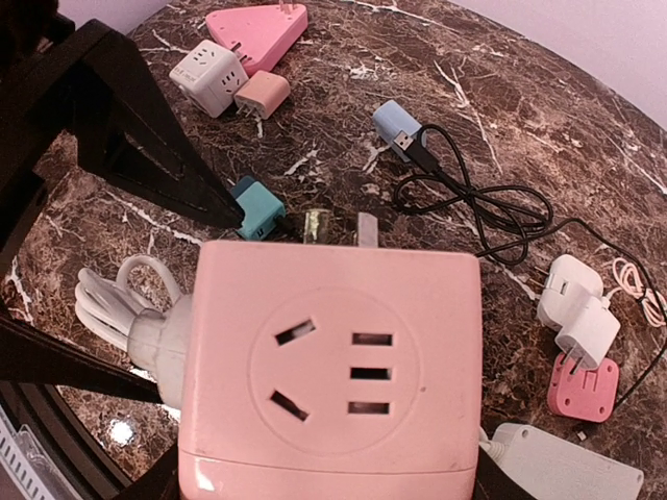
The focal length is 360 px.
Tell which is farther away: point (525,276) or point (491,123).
Point (491,123).
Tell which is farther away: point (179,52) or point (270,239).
Point (179,52).
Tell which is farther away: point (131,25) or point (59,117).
Point (131,25).
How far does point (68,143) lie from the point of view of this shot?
Roughly 37cm.
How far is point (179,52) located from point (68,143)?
Roughly 19cm.
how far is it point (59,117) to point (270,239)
Roughly 22cm.
